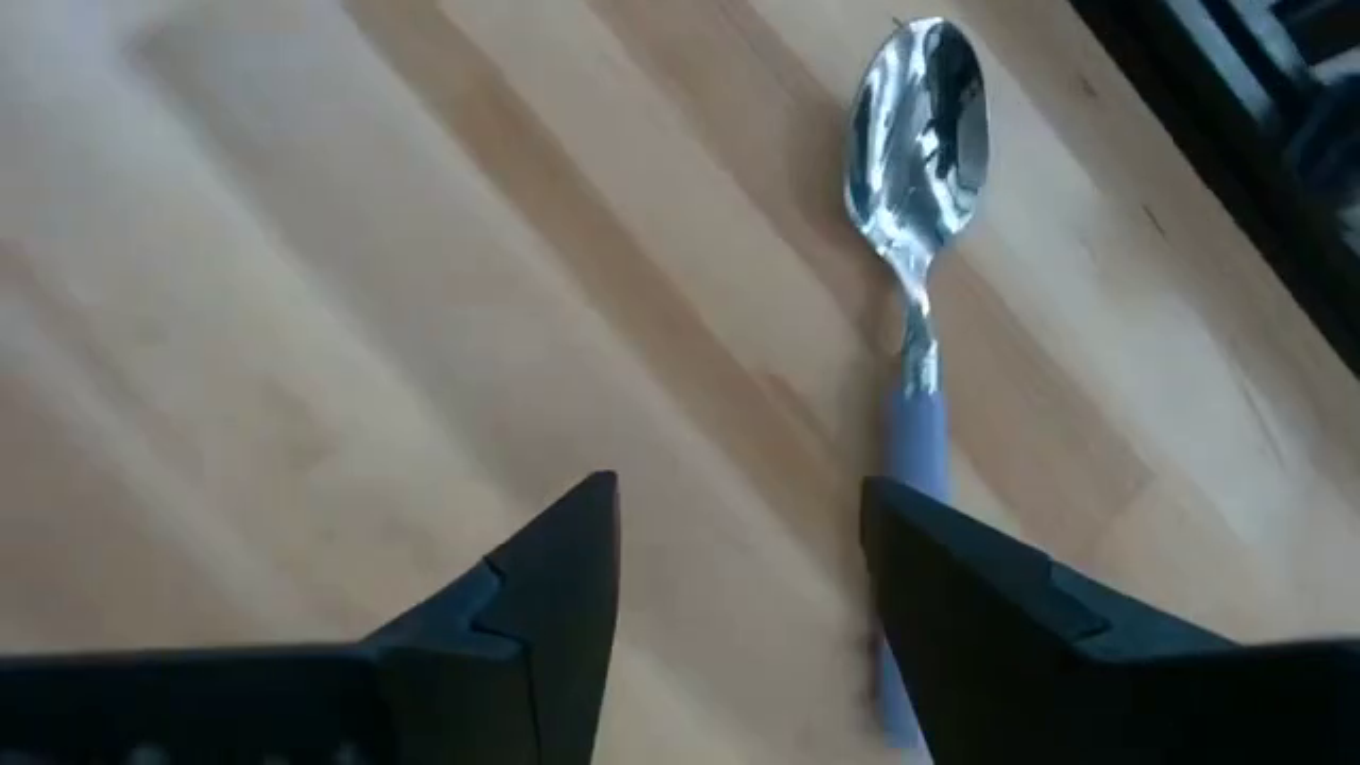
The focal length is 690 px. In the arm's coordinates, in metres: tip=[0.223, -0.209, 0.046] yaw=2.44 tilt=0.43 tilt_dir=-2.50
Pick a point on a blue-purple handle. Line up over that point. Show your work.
Blue-purple handle: pixel (919, 417)
Spot straight below the gripper: (712, 474)
Error right in the image ~ 0.049 m
Error up in the image ~ 0.014 m
Image right, in the arm's axes = (cos(yaw), sin(yaw)) = (cos(2.44), sin(2.44)) = (-0.764, 0.645)
Image up, in the arm's axes = (-sin(yaw), cos(yaw)) = (-0.645, -0.764)
Move = error right * image right + error up * image up = 0.049 * (-0.764, 0.645) + 0.014 * (-0.645, -0.764) = (-0.046, 0.021) m
Target = tip + move = (0.223, -0.209) + (-0.046, 0.021) = (0.177, -0.188) m
Distance to move = sqrt((-0.046)**2 + 0.021**2) = 0.051 m
Already lined up (within 0.02 m)? 0.051 >= 0.02, so no
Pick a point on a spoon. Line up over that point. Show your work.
Spoon: pixel (919, 115)
Spot straight below the gripper: (712, 474)
Error right in the image ~ 0.048 m
Error up in the image ~ 0.085 m
Image right, in the arm's axes = (cos(yaw), sin(yaw)) = (cos(2.44), sin(2.44)) = (-0.764, 0.645)
Image up, in the arm's axes = (-sin(yaw), cos(yaw)) = (-0.645, -0.764)
Move = error right * image right + error up * image up = 0.048 * (-0.764, 0.645) + 0.085 * (-0.645, -0.764) = (-0.091, -0.034) m
Target = tip + move = (0.223, -0.209) + (-0.091, -0.034) = (0.132, -0.243) m
Distance to move = sqrt((-0.091)**2 + (-0.034)**2) = 0.097 m
Already lined up (within 0.02 m)? 0.097 >= 0.02, so no
